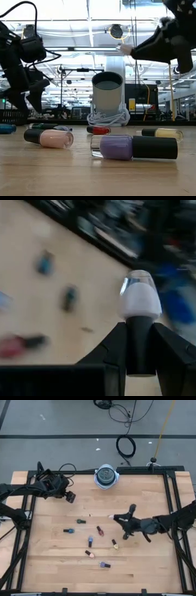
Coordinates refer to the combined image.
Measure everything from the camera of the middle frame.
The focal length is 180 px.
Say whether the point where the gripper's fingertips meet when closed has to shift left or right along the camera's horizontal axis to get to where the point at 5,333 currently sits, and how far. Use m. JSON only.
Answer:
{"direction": "left", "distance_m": 0.138}

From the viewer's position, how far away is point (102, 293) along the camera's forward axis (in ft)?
1.388

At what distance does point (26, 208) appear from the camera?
0.479 meters

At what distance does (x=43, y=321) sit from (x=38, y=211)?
368mm

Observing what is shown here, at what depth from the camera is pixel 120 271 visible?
580 millimetres

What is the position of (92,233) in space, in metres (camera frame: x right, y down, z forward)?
(-0.017, -0.212, 0.581)

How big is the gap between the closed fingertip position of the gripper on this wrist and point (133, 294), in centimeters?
2.1

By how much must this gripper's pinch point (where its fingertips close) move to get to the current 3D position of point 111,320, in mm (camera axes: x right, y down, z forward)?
(5, 29, 270)

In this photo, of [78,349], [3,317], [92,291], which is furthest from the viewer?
[92,291]

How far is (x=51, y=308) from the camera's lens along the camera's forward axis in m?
0.303

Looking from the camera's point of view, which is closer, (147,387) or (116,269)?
(147,387)

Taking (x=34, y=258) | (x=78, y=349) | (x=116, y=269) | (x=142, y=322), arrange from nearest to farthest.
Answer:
1. (x=142, y=322)
2. (x=78, y=349)
3. (x=34, y=258)
4. (x=116, y=269)

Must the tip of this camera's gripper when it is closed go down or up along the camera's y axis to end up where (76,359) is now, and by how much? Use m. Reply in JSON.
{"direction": "down", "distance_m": 0.072}

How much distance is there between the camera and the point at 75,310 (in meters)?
0.333

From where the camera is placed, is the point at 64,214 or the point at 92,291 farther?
the point at 64,214

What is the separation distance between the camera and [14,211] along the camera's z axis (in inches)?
17.12

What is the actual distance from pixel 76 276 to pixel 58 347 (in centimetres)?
19.1

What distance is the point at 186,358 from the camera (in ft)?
0.193

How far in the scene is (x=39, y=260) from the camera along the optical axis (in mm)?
368

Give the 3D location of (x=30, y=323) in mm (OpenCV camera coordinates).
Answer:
(-94, 36, 261)

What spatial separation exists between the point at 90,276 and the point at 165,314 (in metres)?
0.292

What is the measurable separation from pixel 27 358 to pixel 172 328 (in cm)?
42.8

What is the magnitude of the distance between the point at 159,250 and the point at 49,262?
246 millimetres

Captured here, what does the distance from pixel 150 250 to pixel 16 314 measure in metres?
0.305

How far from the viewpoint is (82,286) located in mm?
397

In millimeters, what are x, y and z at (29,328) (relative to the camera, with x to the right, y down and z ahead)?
(-94, 42, 256)

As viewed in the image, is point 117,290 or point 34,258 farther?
point 117,290
